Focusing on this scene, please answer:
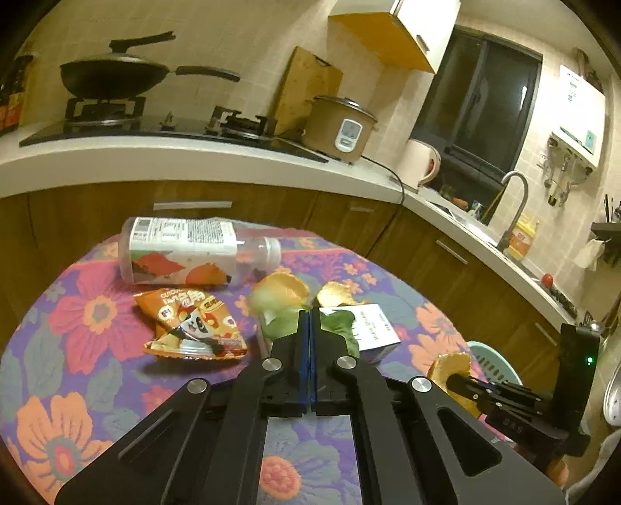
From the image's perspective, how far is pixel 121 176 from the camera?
0.783 ft

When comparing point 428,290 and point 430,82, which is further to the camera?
point 430,82

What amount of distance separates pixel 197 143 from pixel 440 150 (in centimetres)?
141.9

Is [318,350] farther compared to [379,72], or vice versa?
[379,72]

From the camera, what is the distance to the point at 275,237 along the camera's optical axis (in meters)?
0.393

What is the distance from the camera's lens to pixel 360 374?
0.234 ft

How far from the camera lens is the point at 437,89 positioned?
1.171 meters

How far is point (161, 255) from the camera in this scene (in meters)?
0.193

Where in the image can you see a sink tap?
(525, 201)

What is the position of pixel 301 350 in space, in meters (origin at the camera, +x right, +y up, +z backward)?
(-0.003, -0.035, -0.085)

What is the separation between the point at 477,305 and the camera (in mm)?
689

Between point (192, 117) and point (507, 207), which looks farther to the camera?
point (507, 207)

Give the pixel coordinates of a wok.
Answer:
(113, 74)

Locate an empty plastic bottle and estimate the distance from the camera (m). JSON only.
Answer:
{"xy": [186, 249], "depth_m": 0.206}

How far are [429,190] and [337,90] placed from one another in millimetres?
786

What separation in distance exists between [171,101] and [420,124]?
1440 mm

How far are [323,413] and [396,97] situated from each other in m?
1.467

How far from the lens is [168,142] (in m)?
0.284

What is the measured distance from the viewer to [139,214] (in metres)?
0.298

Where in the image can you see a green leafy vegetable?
(283, 323)

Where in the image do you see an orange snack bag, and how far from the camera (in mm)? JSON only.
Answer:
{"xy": [194, 323], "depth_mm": 167}

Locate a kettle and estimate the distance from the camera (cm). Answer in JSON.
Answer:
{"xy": [421, 161], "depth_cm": 93.9}

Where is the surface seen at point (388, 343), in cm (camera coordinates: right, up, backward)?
(7.6, -8.3, -21.4)
